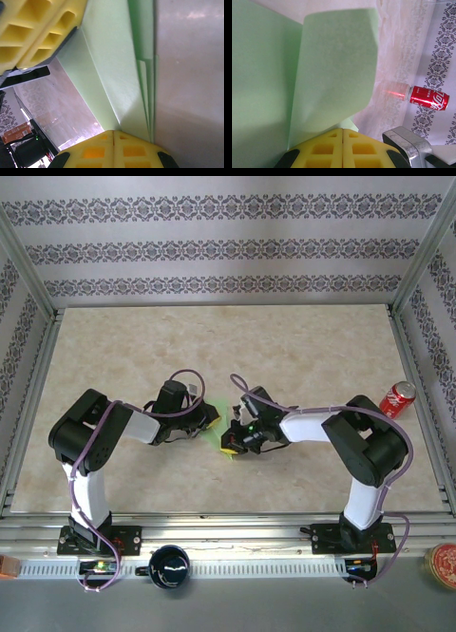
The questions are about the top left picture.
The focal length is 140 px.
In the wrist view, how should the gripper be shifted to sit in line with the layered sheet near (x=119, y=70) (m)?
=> 0.003 m to the right and 0.048 m up in the tool frame.
